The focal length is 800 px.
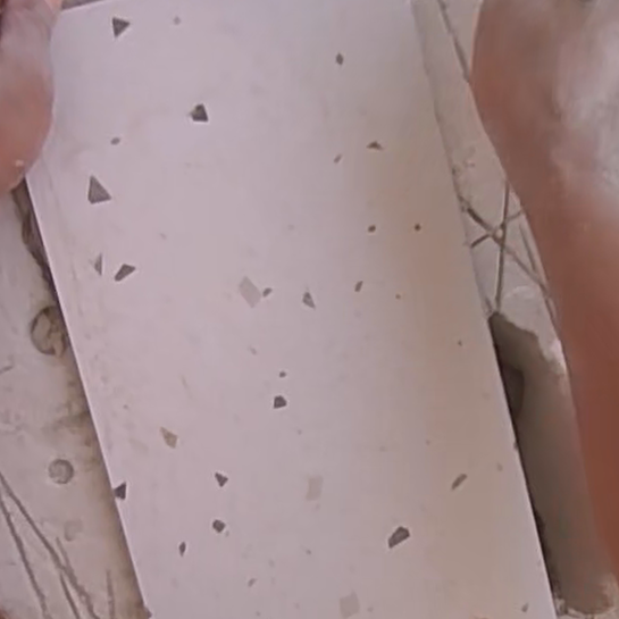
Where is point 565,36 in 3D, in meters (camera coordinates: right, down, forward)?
(0.096, -0.100, 0.337)

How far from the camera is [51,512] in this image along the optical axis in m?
0.388

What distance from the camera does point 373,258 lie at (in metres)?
0.418

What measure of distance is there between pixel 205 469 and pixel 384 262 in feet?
0.452

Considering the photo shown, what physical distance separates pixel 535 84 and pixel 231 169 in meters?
0.146

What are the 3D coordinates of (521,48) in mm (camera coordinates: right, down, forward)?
(82, -99, 345)

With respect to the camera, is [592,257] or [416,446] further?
[416,446]

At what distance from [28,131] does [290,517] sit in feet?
0.710

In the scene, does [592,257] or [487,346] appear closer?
[592,257]

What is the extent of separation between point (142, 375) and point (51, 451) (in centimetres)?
6.2

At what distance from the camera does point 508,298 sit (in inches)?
17.26

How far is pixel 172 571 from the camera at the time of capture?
1.250 feet

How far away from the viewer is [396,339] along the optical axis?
413mm

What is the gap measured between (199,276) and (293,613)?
0.578ft

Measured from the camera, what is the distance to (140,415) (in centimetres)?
38.9

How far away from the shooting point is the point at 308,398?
1.328ft

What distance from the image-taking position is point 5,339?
1.294 feet

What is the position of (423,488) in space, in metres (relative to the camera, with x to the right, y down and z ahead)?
(0.059, 0.093, 0.407)

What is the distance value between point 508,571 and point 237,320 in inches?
7.57

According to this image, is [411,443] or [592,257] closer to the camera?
[592,257]

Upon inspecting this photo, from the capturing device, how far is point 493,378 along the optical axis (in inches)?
16.55
